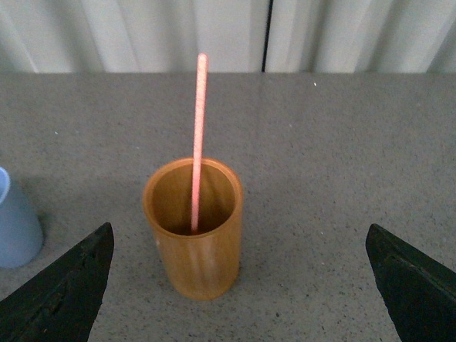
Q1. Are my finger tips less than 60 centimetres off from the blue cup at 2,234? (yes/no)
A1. Yes.

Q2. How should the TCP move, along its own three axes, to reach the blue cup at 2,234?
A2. Left: 19.6 centimetres; down: 12.5 centimetres; forward: 13.1 centimetres.

